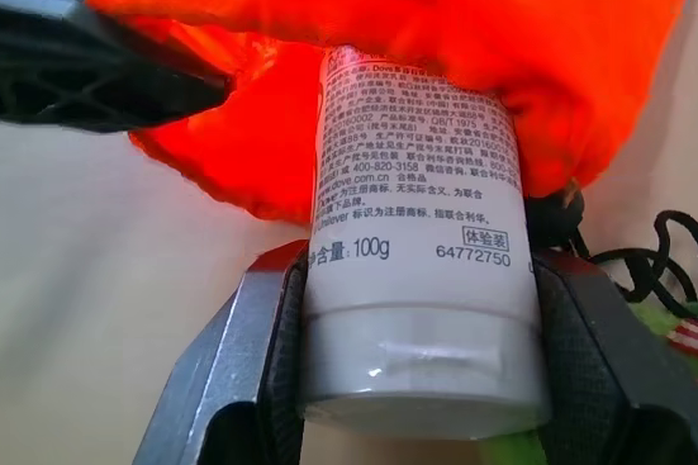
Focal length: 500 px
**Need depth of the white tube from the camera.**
About 0.076 m

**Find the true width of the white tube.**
About 0.036 m

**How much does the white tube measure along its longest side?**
About 0.063 m

